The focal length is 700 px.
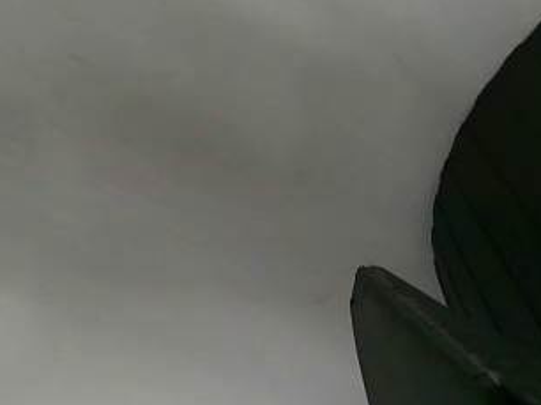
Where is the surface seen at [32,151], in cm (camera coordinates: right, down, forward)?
(-7.1, -1.5, 20.0)

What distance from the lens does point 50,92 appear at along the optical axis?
0.191m

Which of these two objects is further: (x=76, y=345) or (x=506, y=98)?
(x=76, y=345)

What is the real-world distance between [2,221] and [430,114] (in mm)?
136

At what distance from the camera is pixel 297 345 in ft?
0.865

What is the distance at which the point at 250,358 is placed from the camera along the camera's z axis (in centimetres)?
26.3

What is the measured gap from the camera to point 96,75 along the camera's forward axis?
19.0cm

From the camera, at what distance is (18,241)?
21.8cm

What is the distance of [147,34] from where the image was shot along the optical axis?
0.611 ft

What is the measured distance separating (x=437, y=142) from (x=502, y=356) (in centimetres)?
12.9

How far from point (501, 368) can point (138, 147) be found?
137 millimetres

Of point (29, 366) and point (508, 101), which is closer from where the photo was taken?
point (508, 101)

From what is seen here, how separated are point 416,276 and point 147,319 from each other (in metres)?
0.096

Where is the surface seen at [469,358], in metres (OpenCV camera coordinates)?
(0.026, 0.021, 0.097)

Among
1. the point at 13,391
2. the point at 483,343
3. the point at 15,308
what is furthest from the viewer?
the point at 13,391

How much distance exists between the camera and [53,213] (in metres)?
0.214

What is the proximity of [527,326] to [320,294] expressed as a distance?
8.7 centimetres

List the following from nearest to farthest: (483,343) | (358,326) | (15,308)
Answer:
(483,343) → (358,326) → (15,308)

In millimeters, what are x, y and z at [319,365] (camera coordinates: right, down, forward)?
(18, 62, 271)

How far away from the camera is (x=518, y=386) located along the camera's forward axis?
0.086 m

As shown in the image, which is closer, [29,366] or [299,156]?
[299,156]

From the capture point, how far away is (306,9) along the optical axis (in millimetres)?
190

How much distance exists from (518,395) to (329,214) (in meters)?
0.149
